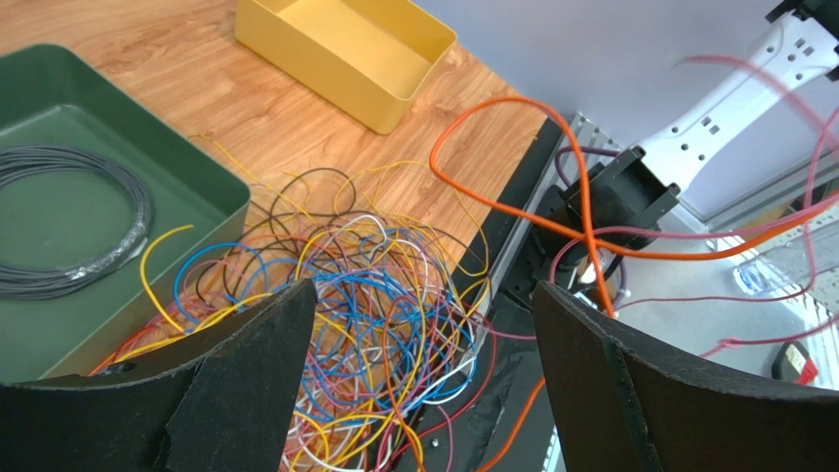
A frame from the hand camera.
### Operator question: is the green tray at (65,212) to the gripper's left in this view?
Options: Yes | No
Yes

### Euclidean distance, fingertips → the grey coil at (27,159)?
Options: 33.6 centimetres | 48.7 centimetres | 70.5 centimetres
33.6 centimetres

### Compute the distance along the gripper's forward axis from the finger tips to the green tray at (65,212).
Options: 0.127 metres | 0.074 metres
0.127 metres

